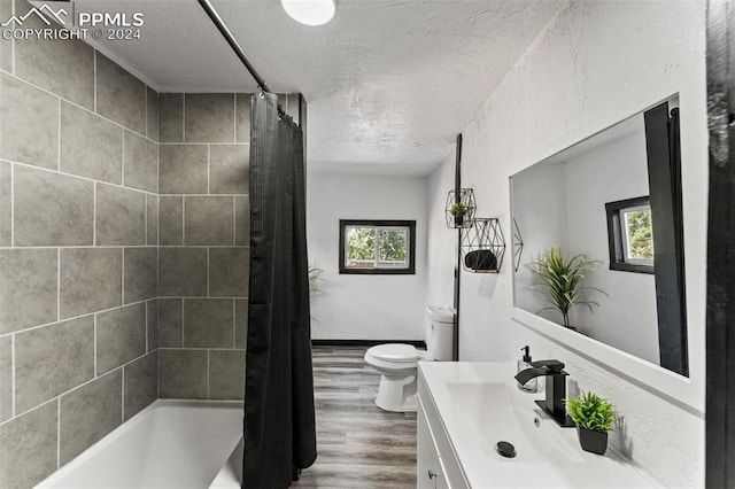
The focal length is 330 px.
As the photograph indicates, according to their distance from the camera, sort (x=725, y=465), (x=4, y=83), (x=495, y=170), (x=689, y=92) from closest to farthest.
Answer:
(x=725, y=465)
(x=689, y=92)
(x=4, y=83)
(x=495, y=170)

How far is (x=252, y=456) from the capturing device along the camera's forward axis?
1354 mm

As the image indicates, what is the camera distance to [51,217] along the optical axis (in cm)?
131

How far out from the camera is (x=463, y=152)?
2.59 meters

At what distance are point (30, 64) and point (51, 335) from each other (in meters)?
1.04

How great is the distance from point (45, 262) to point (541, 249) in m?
2.00

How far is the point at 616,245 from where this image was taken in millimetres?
972

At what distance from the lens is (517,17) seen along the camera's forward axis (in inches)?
50.6

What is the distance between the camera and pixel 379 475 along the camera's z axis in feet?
6.59

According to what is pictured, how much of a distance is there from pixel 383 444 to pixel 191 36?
2.64 m

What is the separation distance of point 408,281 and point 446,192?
152 cm

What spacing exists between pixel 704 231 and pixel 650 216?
15 centimetres

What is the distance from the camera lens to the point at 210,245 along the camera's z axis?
6.43ft

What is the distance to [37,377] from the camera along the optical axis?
125 cm

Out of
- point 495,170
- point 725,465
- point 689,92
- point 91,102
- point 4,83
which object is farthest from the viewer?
point 495,170

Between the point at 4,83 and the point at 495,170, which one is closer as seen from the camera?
the point at 4,83

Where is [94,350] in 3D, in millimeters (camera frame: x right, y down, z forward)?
(-1260, 491, 1515)

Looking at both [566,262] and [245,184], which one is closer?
[566,262]

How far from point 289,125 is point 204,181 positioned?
694 mm

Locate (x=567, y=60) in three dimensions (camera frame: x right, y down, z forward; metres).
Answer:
(0.73, -0.67, 1.19)

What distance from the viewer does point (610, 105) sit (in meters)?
0.97

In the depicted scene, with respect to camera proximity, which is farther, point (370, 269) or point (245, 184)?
point (370, 269)

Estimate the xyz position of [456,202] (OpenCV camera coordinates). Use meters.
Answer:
(0.73, -0.34, 2.70)
